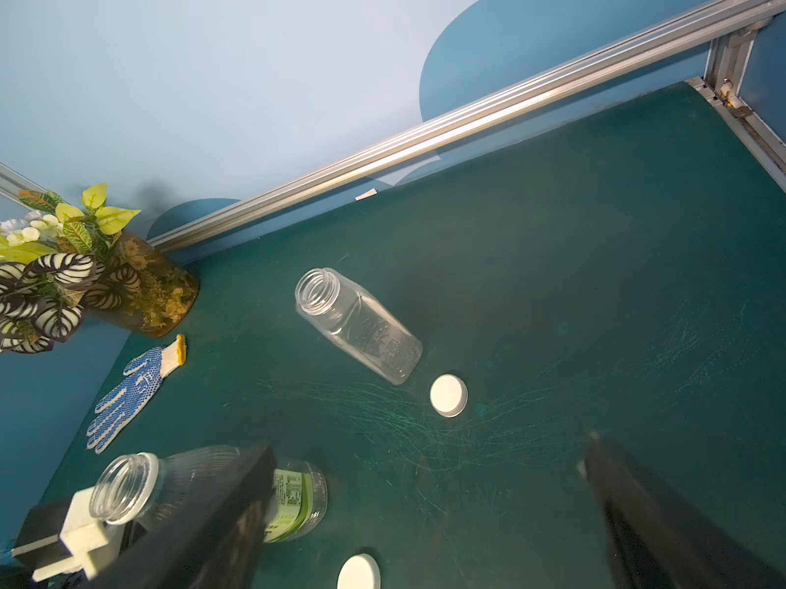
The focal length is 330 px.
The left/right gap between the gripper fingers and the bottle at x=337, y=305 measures 88 millimeters left.
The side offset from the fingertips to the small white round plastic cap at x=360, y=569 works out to 68 millimeters left.
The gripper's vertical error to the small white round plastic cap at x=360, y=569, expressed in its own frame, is 286 millimeters down.
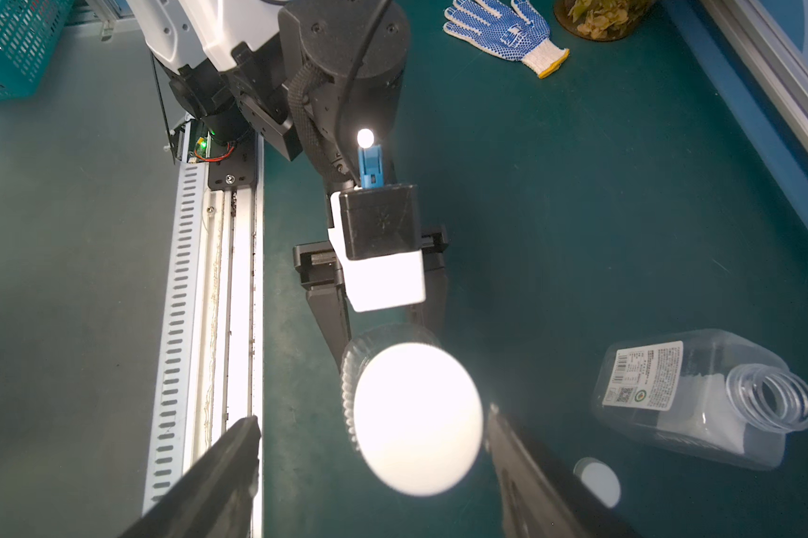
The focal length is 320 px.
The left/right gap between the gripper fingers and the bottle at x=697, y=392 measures 243 millimeters right.
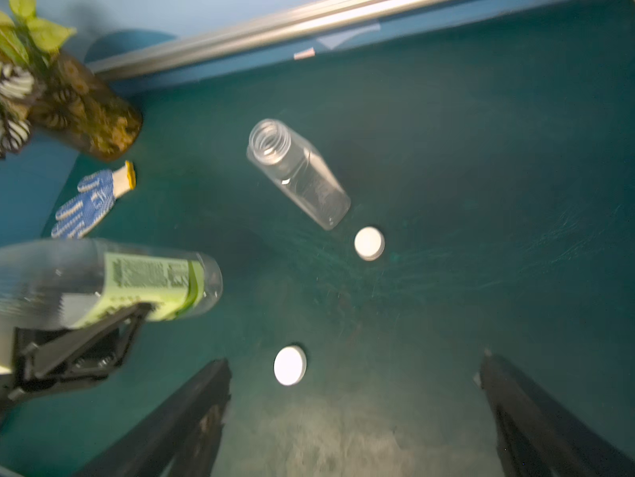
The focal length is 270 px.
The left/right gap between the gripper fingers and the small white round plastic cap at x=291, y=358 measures 85 millimeters left.
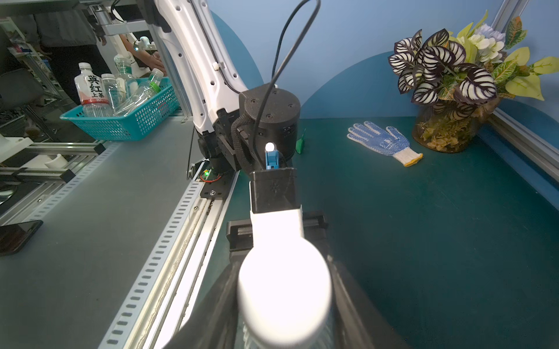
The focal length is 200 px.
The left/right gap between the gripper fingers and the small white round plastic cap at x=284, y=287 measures 3 millimeters left.
